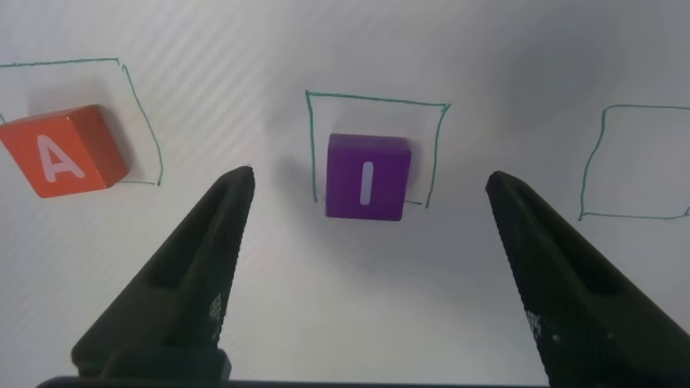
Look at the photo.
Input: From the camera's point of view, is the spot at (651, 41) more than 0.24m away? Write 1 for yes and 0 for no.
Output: 0
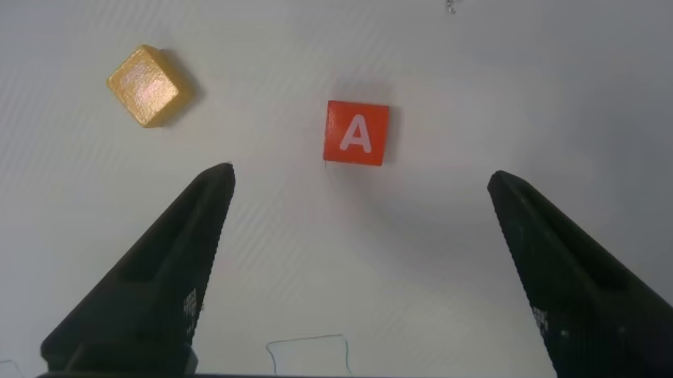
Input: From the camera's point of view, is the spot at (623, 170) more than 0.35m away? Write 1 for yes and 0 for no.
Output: 0
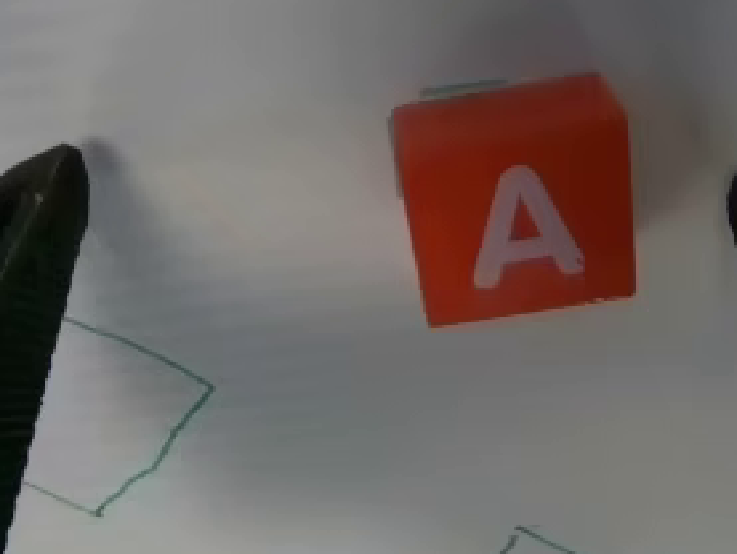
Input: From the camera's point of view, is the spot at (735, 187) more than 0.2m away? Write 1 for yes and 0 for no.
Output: 0
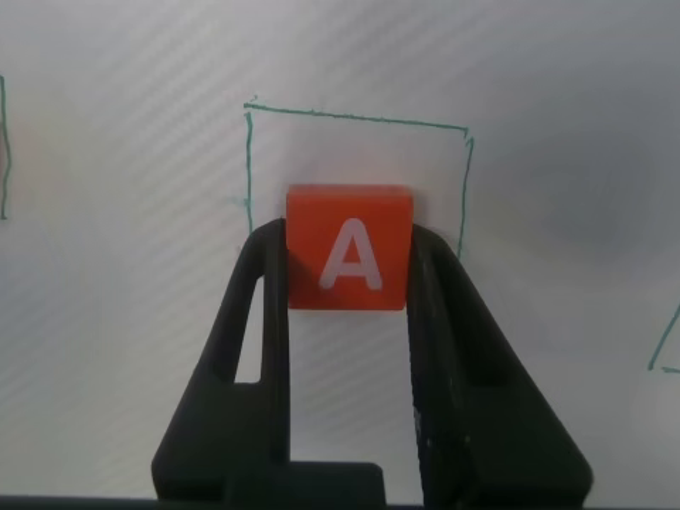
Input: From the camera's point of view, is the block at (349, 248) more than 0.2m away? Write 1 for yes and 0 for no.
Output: 0
